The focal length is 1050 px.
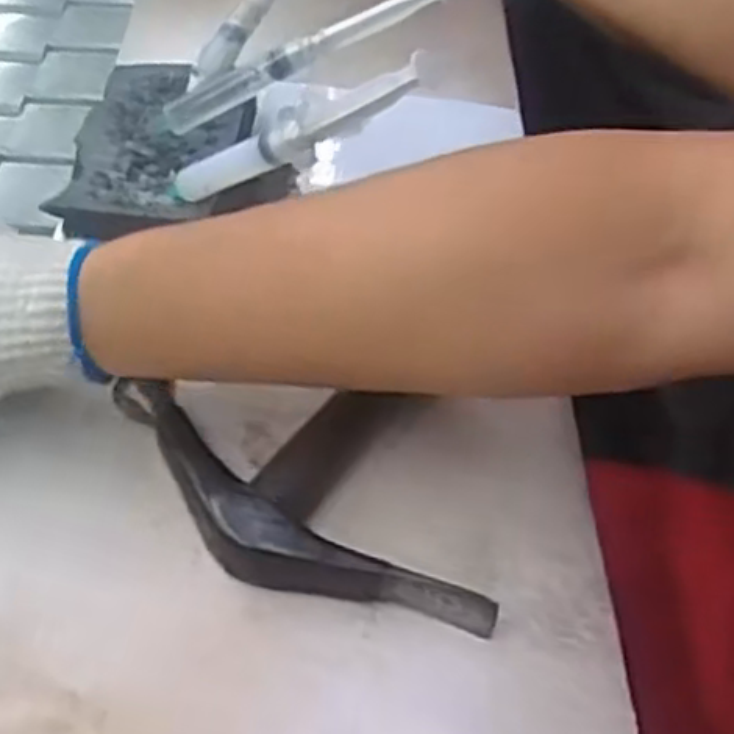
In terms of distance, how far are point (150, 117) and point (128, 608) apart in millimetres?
254

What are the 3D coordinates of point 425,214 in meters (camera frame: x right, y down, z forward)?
(0.021, -0.056, 0.382)

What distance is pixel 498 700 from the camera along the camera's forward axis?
1.318 feet

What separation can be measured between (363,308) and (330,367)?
0.028m

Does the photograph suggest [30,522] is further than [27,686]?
Yes

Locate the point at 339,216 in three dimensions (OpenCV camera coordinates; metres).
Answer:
(-0.011, -0.056, 0.387)

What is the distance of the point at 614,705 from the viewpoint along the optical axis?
0.404m

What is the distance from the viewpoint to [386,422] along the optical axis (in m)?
0.457

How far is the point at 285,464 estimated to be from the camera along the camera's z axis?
44.0 centimetres

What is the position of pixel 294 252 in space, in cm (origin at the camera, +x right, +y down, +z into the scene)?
(-2.7, -4.2, 38.2)

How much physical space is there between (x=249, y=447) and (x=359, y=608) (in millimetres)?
83

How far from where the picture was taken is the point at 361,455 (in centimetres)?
45.1

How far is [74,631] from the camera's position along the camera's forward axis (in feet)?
1.325

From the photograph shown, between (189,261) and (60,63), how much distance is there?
15.89 inches

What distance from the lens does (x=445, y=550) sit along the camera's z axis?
1.432 ft

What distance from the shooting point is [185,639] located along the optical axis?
0.405m

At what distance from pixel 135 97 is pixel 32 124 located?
0.503 ft

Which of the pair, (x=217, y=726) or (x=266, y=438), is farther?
(x=266, y=438)

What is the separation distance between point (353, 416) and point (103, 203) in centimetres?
15.9

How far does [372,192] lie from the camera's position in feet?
1.289
